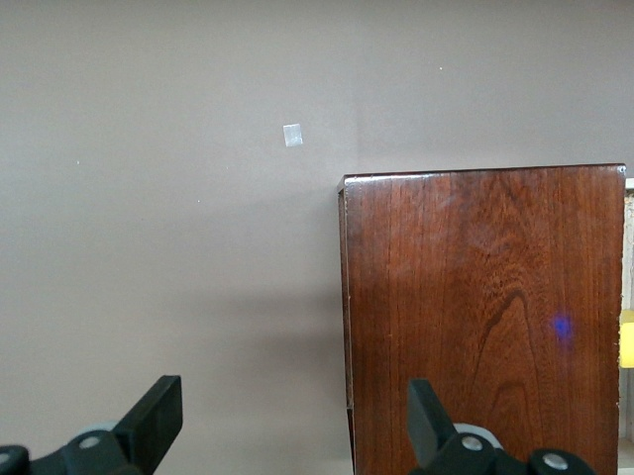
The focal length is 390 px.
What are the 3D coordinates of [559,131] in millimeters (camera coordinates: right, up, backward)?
(342, 159, -545)

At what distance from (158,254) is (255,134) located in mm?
226

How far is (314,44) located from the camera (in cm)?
53.5

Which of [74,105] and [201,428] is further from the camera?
[201,428]

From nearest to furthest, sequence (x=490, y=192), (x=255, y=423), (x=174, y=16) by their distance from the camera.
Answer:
1. (x=490, y=192)
2. (x=174, y=16)
3. (x=255, y=423)

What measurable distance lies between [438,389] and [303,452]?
1.068ft

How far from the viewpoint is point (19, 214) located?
560mm

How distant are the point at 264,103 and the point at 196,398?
45.2 cm

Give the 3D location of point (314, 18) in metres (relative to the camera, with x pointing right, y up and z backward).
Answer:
(-0.008, 0.312, -0.531)

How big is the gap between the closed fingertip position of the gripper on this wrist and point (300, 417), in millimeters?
471

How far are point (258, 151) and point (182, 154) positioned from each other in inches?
4.28

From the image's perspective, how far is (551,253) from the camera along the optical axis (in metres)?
0.351

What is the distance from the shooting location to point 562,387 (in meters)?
0.363

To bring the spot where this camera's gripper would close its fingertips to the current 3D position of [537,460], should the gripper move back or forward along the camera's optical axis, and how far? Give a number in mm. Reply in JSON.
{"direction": "back", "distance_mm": 68}

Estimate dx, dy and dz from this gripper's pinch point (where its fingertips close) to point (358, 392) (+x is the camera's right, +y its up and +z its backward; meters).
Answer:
(0.047, -0.081, -0.200)

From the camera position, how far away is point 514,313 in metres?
0.357

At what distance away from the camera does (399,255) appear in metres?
0.352

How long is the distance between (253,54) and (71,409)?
599 mm

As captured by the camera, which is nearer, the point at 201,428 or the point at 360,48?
the point at 360,48

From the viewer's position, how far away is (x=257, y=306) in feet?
1.873

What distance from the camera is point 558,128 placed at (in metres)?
0.544

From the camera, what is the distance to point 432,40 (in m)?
0.534

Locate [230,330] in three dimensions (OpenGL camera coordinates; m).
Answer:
(-0.134, -0.132, -0.574)

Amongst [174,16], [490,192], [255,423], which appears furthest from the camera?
[255,423]

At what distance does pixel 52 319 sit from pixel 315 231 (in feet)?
1.377

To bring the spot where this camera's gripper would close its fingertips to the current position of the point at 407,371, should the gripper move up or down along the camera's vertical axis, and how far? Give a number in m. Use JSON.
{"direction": "down", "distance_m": 0.061}

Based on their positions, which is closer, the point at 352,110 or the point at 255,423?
the point at 352,110
